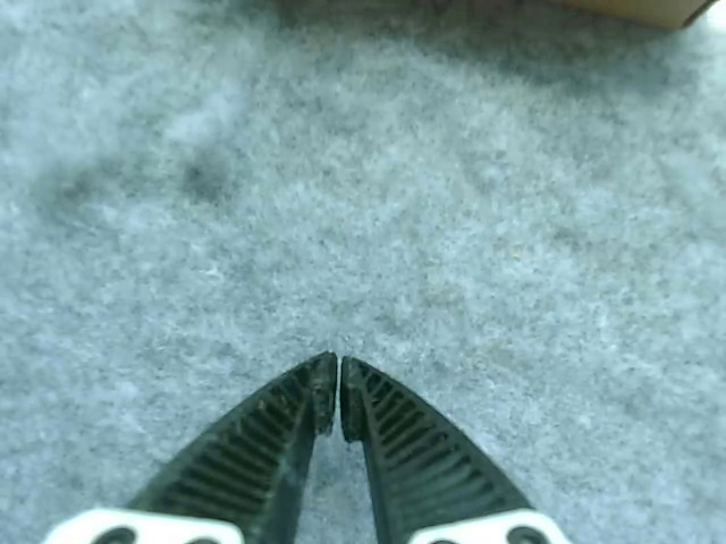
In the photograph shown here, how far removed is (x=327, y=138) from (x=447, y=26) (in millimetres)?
49

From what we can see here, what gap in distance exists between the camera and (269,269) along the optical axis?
13.8 cm

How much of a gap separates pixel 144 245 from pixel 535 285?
0.106m

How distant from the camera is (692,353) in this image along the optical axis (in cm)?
14.1

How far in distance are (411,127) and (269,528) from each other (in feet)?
0.353

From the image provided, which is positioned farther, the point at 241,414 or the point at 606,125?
the point at 606,125

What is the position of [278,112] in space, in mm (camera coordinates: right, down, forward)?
(-27, -45, 144)

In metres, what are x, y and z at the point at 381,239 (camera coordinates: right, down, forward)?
(0.002, -0.009, 0.140)

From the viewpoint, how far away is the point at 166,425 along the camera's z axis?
0.431 feet

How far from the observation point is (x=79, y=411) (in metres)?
0.131

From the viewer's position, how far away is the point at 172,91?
0.469 ft

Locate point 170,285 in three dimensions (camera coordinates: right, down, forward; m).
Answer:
(-0.054, 0.003, 0.136)

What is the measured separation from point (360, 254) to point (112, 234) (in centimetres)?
6.6

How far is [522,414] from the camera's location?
0.446ft

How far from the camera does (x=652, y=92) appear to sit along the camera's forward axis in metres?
0.150

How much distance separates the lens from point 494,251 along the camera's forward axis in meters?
0.141

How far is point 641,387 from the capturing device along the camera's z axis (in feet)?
0.455

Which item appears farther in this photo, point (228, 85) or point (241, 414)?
point (228, 85)

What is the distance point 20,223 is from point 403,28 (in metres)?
0.118

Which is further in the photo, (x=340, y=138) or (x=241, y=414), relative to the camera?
(x=340, y=138)

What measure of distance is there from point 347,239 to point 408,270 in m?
0.019
